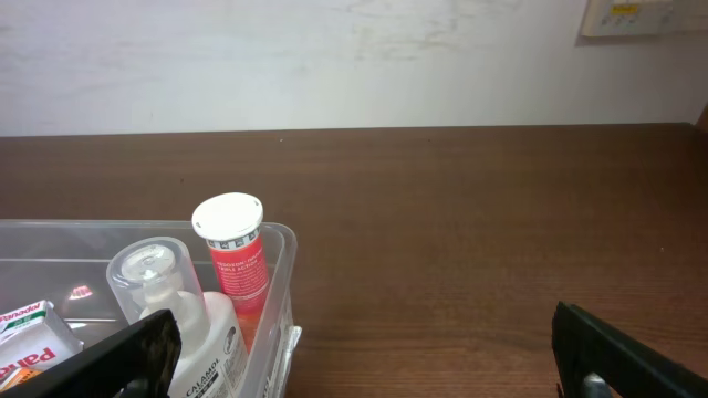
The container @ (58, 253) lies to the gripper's left.
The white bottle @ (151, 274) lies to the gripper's left.
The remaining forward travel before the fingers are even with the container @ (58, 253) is 14.1 centimeters.
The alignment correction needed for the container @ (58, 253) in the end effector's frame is 21.0 centimeters left and 7.1 centimeters down.
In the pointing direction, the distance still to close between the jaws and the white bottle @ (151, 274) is 7.1 centimeters.
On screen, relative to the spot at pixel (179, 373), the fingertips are higher.
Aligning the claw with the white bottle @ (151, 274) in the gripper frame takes 9.8 centimeters left and 3.6 centimeters down.
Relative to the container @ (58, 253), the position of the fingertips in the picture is lower.
